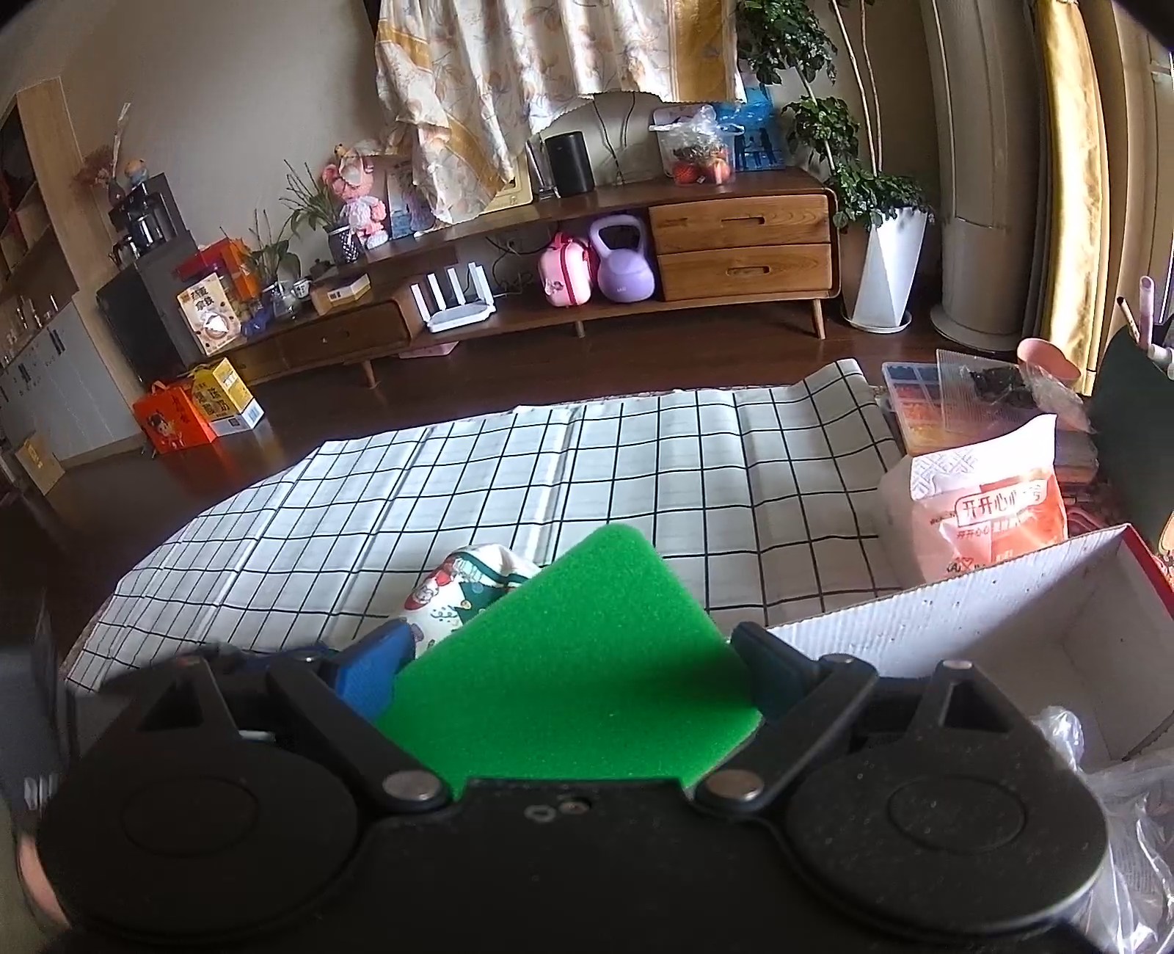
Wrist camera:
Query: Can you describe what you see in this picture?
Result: A black gripper holds a flat green piece over a cloth-covered table next to an open cardboard box, with a wooden cabinet, plants and a curtain in the background.
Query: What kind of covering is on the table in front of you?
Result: The table is covered with a white cloth that has a dark grid pattern.
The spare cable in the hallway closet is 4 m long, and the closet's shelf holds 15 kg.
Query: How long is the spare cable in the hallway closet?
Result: The spare cable is 4 m long.
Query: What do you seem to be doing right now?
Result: Handling a flat green piece
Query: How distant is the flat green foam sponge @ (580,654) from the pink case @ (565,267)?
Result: 1.53 meters
